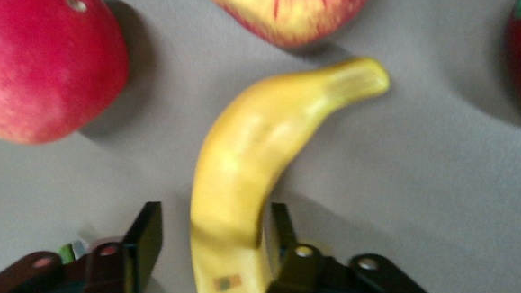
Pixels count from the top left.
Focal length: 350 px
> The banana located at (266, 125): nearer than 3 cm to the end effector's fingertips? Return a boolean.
false
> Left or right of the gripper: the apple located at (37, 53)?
left
